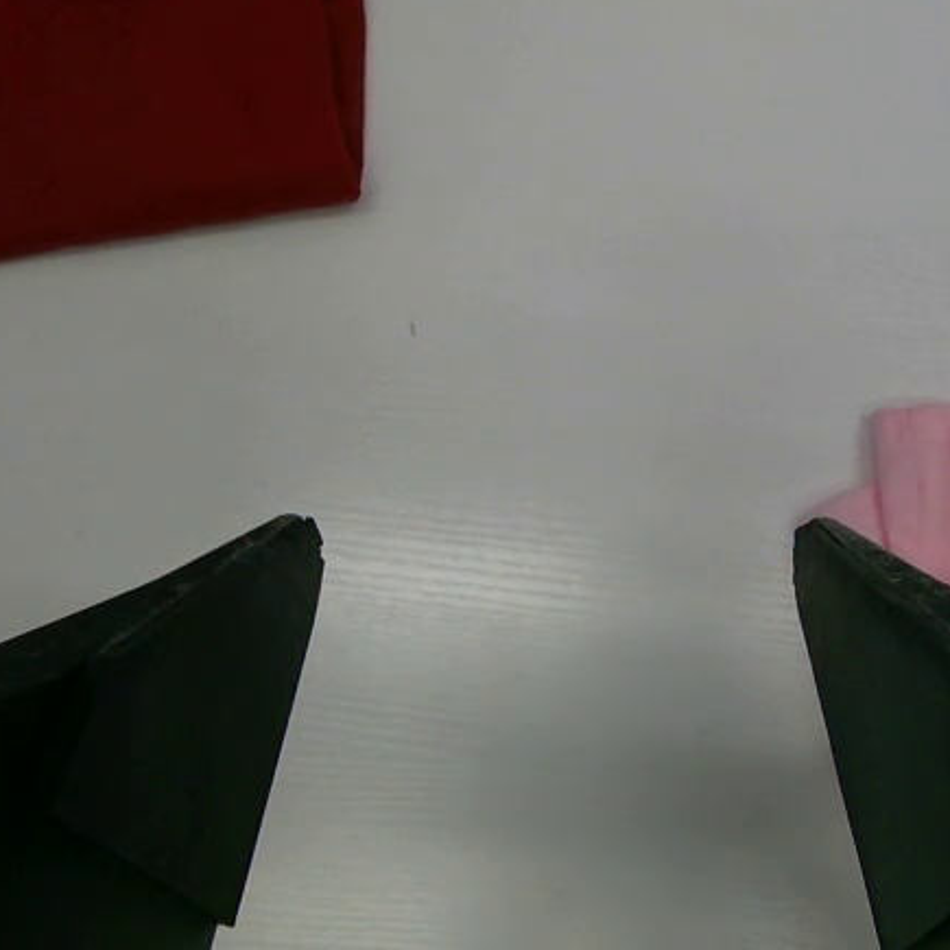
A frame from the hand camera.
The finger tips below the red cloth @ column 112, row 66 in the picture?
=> yep
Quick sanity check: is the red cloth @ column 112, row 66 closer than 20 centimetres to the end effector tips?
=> nope
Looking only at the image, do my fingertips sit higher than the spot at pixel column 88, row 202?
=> nope
